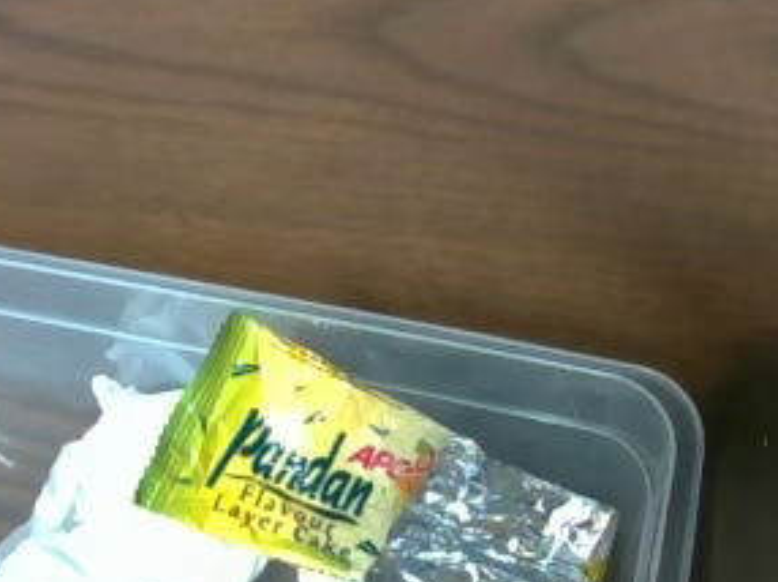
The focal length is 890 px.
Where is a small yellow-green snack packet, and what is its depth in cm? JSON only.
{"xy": [289, 466], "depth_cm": 24.1}
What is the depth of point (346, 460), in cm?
24.5
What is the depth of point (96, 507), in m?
0.274
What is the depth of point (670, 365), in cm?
32.8
